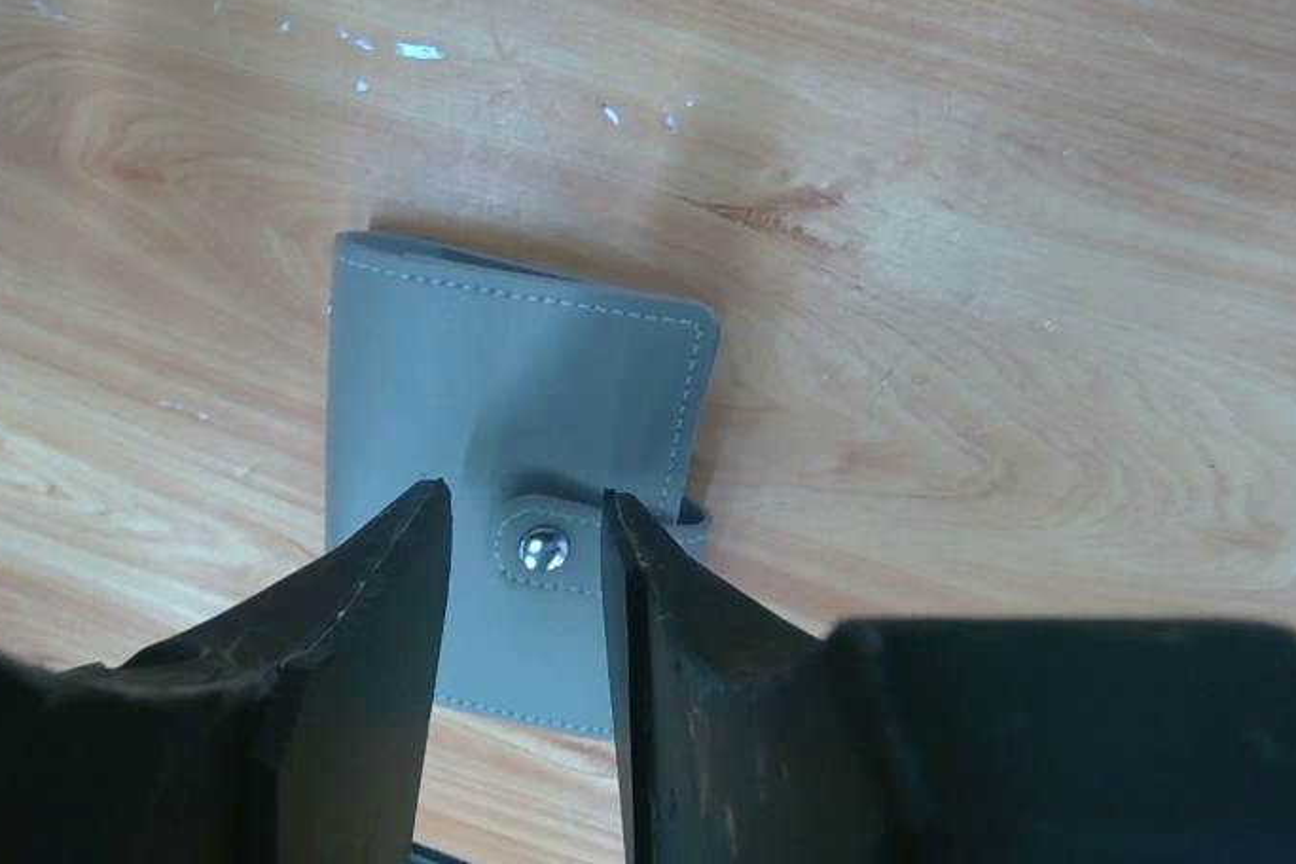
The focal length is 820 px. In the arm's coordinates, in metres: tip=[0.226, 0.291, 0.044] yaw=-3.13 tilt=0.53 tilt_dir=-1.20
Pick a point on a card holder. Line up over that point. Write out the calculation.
Card holder: at (520, 376)
Spot straight below the gripper: (536, 475)
Gap right in the image: about -0.003 m
Gap up in the image: about 0.020 m
Image right, in the arm's axes = (cos(yaw), sin(yaw)) = (cos(-3.13), sin(-3.13)) = (-1.000, -0.012)
Image up, in the arm's axes = (-sin(yaw), cos(yaw)) = (0.012, -1.000)
Move = gap right * image right + gap up * image up = -0.003 * (-1.000, -0.012) + 0.020 * (0.012, -1.000) = (0.003, -0.020) m
Goal = tip + move = (0.226, 0.291) + (0.003, -0.020) = (0.229, 0.271) m
Distance to move = sqrt(0.003^2 + (-0.020)^2) = 0.02022 m
Lined up to begin with (within 0.02 m)? 0.02022 >= 0.02, so no
